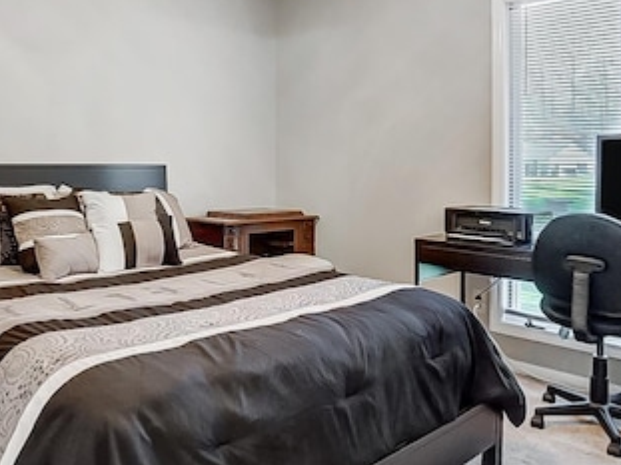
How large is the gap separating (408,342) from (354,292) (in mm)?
379

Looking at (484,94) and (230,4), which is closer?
(484,94)

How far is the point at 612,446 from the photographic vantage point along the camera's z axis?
288 centimetres

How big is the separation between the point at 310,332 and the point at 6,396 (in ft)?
2.99

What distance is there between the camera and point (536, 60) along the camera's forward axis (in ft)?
12.1

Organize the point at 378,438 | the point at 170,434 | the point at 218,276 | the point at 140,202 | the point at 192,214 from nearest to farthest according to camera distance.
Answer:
the point at 170,434
the point at 378,438
the point at 218,276
the point at 140,202
the point at 192,214

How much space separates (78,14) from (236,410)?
3.12 metres

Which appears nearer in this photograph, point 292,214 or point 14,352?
point 14,352

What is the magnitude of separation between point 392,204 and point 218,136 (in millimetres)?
1449

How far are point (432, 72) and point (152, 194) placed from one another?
201 cm

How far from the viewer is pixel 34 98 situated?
3546mm

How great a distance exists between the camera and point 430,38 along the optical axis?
4035 millimetres

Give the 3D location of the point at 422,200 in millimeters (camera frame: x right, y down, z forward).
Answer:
(730, -230, 4186)

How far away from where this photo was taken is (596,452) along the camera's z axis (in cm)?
290

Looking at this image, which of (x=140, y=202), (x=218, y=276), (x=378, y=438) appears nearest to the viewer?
(x=378, y=438)

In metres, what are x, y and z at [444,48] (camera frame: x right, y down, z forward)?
(0.85, -1.21, 3.98)

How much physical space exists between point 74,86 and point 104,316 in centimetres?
226

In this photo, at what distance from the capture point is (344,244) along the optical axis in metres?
4.71

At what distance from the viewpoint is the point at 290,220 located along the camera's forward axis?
14.7ft

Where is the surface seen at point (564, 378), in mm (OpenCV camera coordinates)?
(1403, 803, 3715)

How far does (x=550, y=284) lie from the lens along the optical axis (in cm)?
300

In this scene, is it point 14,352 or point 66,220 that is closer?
point 14,352

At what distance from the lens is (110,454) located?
4.41ft
